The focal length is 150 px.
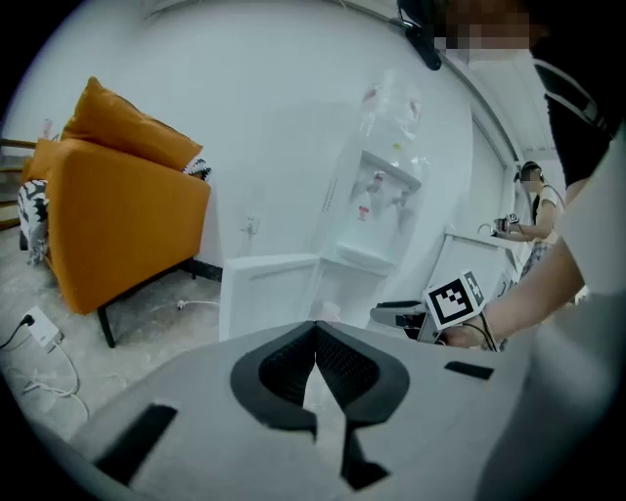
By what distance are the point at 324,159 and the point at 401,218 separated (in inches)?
19.67

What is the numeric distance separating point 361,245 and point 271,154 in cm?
63.1

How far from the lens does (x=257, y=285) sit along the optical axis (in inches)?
10.67

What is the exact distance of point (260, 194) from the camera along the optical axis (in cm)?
70.5

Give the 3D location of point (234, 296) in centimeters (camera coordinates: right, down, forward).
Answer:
(-12.5, 7.4, 21.3)

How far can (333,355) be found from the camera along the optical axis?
0.267 ft

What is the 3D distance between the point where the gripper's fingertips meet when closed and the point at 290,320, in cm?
40.1

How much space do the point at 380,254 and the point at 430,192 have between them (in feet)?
2.627

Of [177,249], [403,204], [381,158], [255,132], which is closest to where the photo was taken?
[381,158]

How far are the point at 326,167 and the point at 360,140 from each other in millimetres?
363

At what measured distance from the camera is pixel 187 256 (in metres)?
0.619

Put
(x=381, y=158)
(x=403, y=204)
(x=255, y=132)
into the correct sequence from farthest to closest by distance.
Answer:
(x=255, y=132), (x=403, y=204), (x=381, y=158)

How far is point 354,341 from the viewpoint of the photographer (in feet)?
0.252

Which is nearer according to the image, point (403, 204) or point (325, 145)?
point (403, 204)

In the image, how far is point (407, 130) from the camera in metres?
0.440

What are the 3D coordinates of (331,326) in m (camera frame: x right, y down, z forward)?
(0.013, 0.054, 0.097)

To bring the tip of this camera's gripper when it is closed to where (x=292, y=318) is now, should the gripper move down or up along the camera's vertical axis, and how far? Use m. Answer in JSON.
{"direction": "down", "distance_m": 0.178}

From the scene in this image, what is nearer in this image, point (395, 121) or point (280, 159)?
point (395, 121)

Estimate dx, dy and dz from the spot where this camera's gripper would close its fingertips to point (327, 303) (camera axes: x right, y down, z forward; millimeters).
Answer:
(44, 148, 419)

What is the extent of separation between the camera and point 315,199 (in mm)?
747

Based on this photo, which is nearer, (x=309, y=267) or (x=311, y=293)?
(x=309, y=267)

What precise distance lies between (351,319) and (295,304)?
25.9 centimetres

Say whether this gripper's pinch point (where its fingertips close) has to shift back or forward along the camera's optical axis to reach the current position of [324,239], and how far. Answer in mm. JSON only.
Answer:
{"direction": "forward", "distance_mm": 328}

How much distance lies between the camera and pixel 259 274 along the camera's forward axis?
25.6 cm

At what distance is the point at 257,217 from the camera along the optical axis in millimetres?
730

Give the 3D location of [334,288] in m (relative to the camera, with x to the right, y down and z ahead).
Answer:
(0.075, 0.138, 0.516)

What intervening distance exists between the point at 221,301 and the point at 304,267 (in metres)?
0.235
